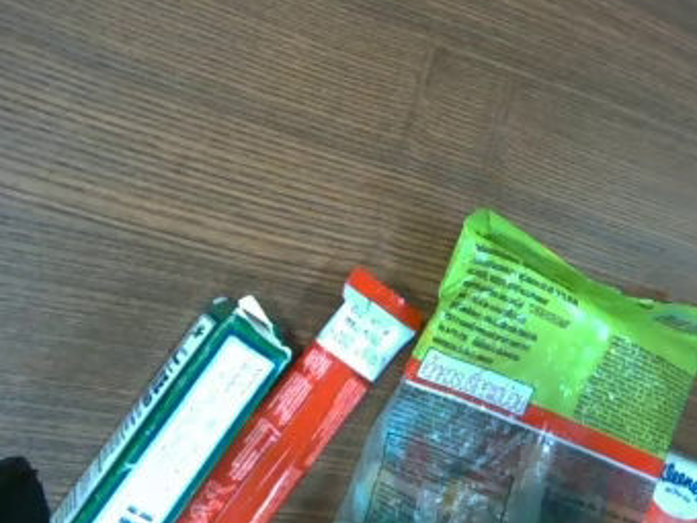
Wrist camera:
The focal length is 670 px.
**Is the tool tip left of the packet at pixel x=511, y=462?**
yep

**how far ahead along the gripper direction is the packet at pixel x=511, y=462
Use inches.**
The fingertips would draw even with the packet at pixel x=511, y=462 after a forward move of 5.0in.

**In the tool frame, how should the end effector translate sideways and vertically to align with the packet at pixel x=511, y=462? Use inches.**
Aligning the claw with the packet at pixel x=511, y=462 in the end effector's frame takes 2.1in to the right and 4.5in down.

